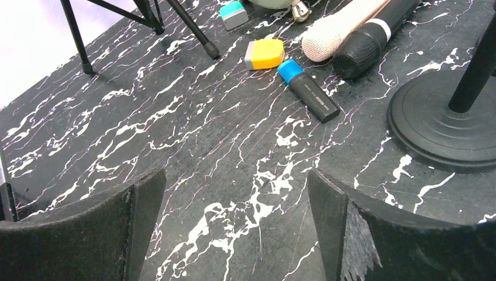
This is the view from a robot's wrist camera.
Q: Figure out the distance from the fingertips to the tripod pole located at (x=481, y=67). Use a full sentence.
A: Distance from the claw tips to the tripod pole located at (x=481, y=67) is estimated at 20.0cm.
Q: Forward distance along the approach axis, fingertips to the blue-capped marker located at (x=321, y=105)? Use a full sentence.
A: For the fingertips to be even with the blue-capped marker located at (x=321, y=105), the arm must advance 13.4cm.
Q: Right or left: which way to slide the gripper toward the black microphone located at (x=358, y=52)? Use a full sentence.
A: To center on the black microphone located at (x=358, y=52), the arm must translate right.
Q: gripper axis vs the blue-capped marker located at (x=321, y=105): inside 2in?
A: no
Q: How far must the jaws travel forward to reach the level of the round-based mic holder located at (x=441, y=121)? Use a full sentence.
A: The forward distance from the fingertips along the gripper's pointing direction to the round-based mic holder located at (x=441, y=121) is 7.7cm.
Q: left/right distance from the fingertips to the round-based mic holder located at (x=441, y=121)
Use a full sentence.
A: Relative to the jaws, the side-to-side position of the round-based mic holder located at (x=441, y=121) is 18.5cm right.
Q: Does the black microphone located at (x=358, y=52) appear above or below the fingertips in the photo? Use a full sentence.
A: The black microphone located at (x=358, y=52) appears above the fingertips in the photo.
